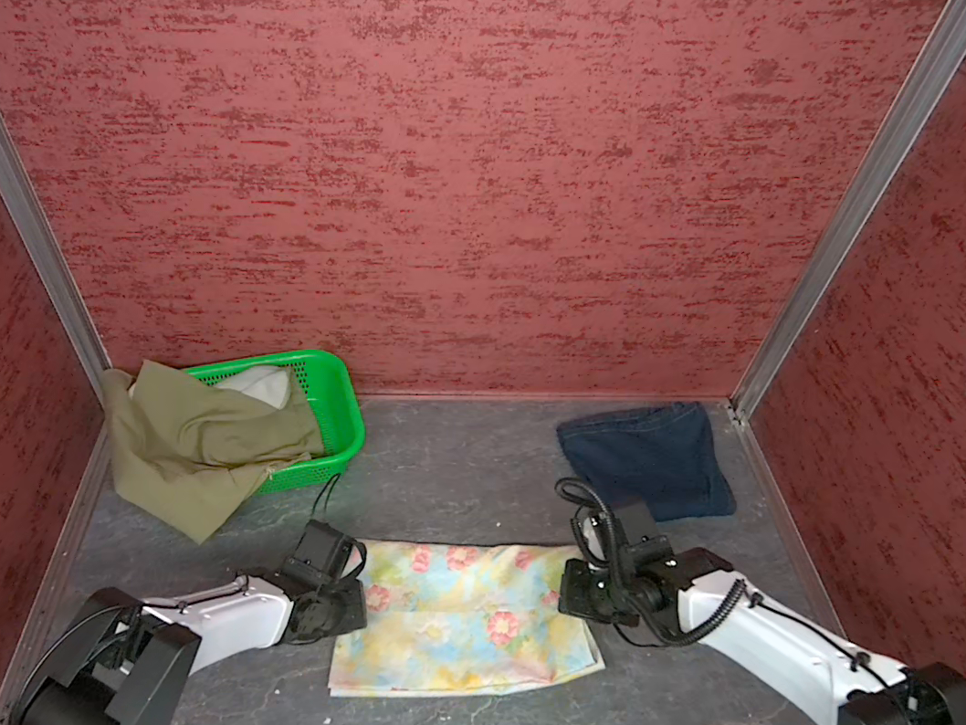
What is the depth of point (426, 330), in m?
1.153
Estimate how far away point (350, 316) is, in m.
1.128
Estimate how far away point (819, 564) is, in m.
1.073
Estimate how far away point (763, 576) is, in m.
1.011
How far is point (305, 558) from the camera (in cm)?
76.0
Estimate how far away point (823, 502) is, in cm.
105.6
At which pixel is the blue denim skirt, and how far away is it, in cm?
(679, 457), 111.0 cm
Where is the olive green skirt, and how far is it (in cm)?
(189, 450), 114.1 cm
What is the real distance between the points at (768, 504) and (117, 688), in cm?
104.2
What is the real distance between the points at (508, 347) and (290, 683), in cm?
67.3
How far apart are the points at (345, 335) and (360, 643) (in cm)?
53.3
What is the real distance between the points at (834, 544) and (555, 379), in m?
0.525
